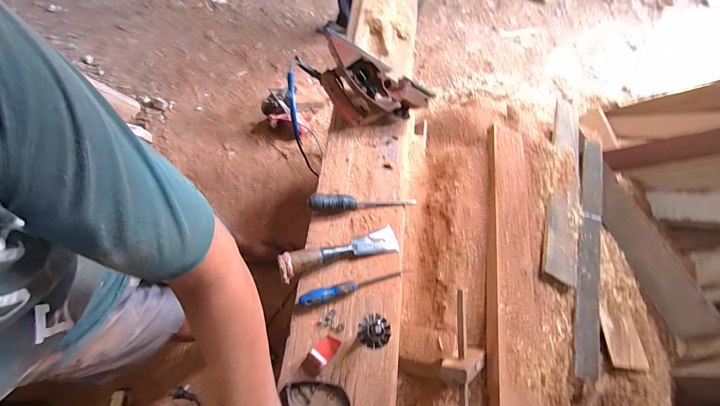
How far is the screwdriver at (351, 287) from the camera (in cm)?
61.0
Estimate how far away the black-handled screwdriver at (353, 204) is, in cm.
68.2
